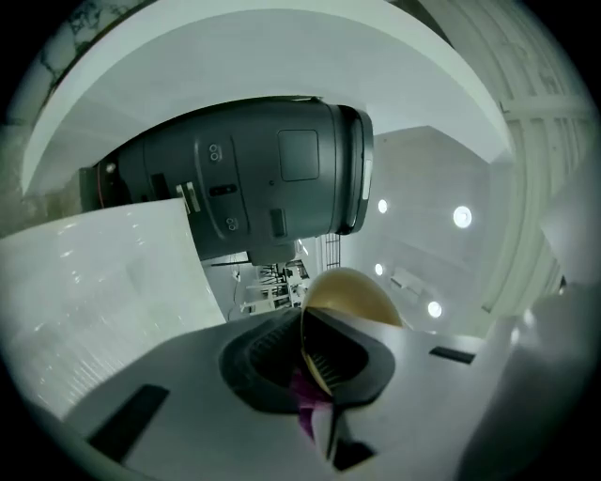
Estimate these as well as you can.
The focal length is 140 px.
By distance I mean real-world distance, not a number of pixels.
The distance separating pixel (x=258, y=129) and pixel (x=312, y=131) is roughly 0.16 m.
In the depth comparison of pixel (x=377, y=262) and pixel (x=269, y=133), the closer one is pixel (x=269, y=133).
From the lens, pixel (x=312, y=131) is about 0.36 m away.
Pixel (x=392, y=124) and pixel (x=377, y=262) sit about 4.86 m from each other.
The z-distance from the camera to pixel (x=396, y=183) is 3.81 m.
